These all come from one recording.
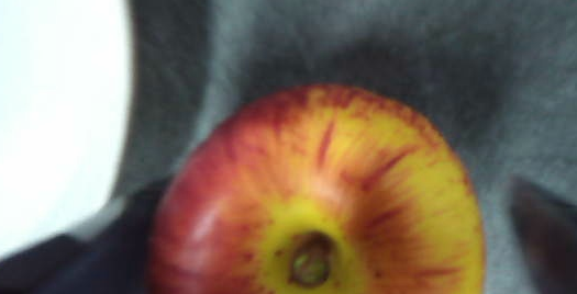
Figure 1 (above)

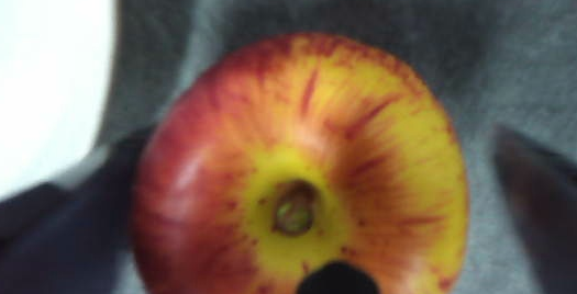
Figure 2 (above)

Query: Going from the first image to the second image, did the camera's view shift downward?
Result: yes
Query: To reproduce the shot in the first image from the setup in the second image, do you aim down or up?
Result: up
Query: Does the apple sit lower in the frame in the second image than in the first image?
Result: no
